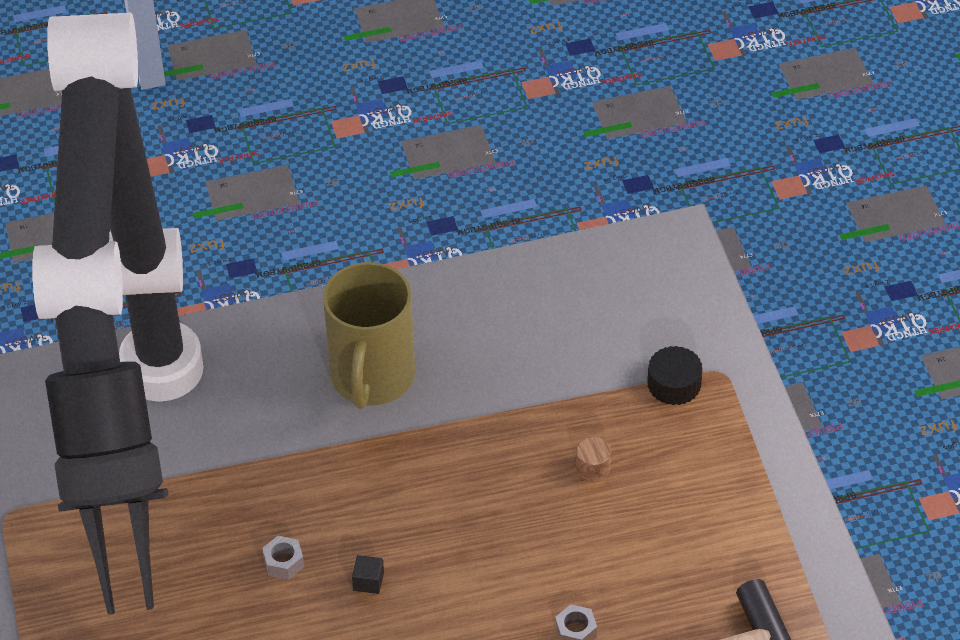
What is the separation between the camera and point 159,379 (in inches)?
95.55

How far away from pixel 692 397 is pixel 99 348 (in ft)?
2.08

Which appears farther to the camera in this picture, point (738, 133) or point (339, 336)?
point (738, 133)

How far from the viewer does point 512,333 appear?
2.50 meters

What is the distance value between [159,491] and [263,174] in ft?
6.07

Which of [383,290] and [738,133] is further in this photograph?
[738,133]

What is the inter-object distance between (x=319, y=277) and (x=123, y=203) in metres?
1.54

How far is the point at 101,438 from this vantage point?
6.658 ft

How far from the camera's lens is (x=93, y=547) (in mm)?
2069

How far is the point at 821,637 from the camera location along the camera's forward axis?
2276mm

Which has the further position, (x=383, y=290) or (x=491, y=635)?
(x=383, y=290)

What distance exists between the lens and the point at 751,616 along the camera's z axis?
2268 millimetres

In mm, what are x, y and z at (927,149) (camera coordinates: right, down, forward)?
(657, -250, 3890)

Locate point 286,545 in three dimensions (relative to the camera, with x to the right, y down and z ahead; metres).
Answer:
(-0.170, 0.198, 2.329)

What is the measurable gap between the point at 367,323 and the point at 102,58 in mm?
537

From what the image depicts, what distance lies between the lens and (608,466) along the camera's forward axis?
2.38 metres

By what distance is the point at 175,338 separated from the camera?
7.934ft
